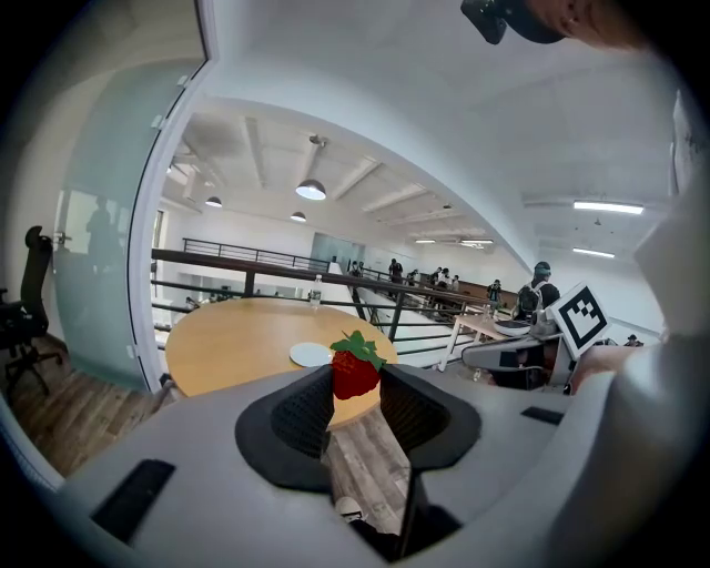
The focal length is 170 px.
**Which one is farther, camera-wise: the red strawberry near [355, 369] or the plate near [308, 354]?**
plate

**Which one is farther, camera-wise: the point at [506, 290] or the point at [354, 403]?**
point at [506, 290]

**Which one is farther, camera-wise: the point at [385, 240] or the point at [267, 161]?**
point at [385, 240]

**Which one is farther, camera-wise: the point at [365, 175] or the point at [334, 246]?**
point at [334, 246]

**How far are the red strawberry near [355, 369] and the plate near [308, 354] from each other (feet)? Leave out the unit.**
2

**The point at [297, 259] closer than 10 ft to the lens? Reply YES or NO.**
NO.

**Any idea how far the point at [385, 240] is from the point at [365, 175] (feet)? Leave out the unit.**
12

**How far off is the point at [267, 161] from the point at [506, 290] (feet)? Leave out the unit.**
29

